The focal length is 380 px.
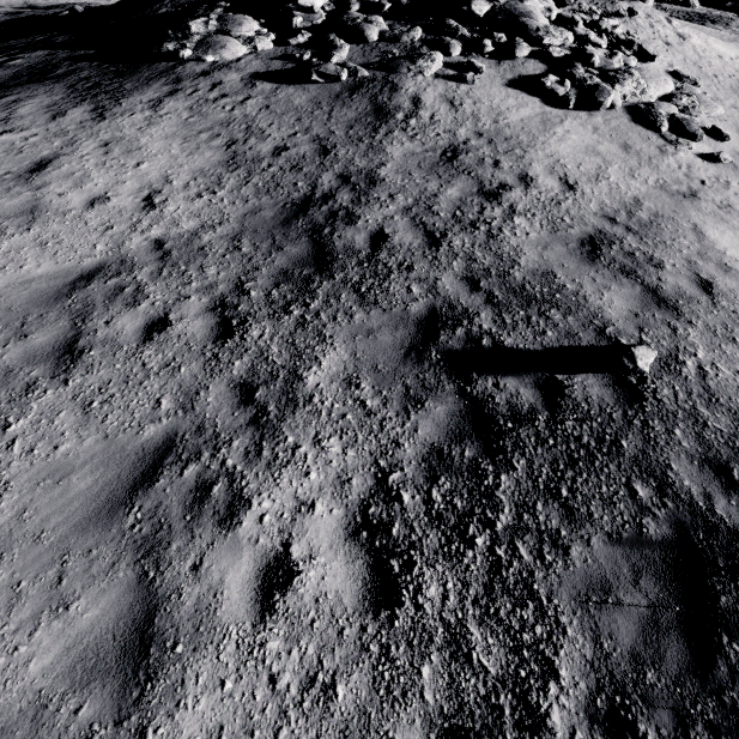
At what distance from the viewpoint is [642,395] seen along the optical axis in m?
5.21

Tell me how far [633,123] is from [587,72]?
104 inches

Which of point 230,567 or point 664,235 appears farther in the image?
point 664,235

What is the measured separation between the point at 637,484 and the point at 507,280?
12.1 feet

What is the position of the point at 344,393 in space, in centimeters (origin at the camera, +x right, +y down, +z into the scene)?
(-34, 32, 512)

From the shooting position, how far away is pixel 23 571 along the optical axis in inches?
141

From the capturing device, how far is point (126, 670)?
10.2 feet

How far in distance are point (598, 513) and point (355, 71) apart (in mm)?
12952

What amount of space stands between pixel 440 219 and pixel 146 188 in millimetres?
6252

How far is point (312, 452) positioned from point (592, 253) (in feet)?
21.3

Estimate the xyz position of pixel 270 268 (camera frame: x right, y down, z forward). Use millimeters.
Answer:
(-1775, -1794, 6798)

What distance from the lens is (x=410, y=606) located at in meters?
3.58

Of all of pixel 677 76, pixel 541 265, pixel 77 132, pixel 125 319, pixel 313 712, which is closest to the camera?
pixel 313 712

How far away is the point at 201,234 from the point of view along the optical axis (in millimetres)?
7411

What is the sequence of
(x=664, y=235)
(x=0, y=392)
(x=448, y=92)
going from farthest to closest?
(x=448, y=92)
(x=664, y=235)
(x=0, y=392)

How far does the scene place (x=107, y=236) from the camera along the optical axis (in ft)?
23.5

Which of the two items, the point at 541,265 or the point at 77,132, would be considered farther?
the point at 77,132

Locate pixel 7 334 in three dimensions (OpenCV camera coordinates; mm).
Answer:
(-5326, -511, 5576)

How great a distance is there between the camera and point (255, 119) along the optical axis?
10.0 metres

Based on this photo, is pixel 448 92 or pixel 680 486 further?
pixel 448 92

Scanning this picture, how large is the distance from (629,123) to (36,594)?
1596 cm

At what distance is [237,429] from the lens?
4.66 meters

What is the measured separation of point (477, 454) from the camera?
4.68m
